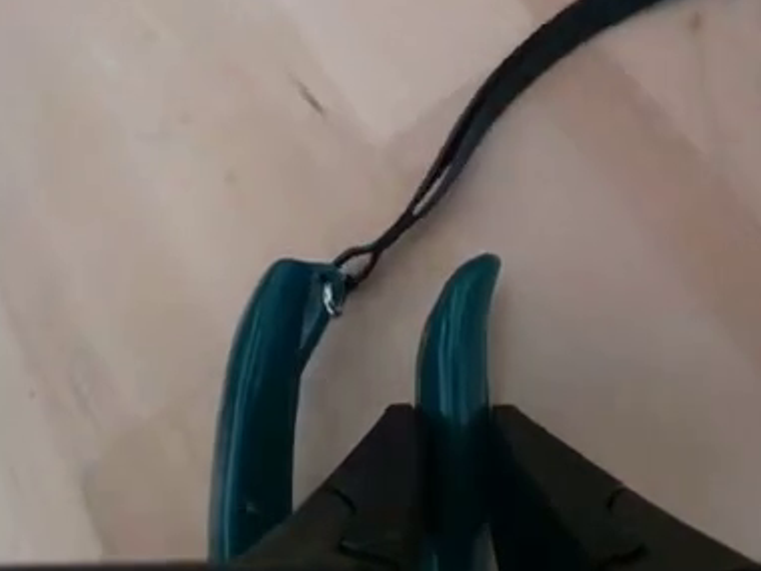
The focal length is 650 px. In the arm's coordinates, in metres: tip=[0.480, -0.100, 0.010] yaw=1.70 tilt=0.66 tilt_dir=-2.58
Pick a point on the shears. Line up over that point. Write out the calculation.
Shears: pixel (451, 393)
Where the gripper would land: (456, 441)
Offset right in the picture ≈ 0.001 m
Offset up in the picture ≈ 0.008 m
Picture right, in the arm's axes = (cos(yaw), sin(yaw)) = (cos(1.70), sin(1.70)) = (-0.129, 0.992)
Picture up, in the arm's axes = (-sin(yaw), cos(yaw)) = (-0.992, -0.129)
Move = offset right * picture right + offset up * picture up = 0.001 * (-0.129, 0.992) + 0.008 * (-0.992, -0.129) = (-0.008, 0.000) m
Goal = tip + move = (0.480, -0.100) + (-0.008, 0.000) = (0.472, -0.100) m
Distance to move = sqrt((-0.008)^2 + 0.000^2) = 0.008 m
Lined up to begin with (within 0.02 m)? 0.008 < 0.02, so yes
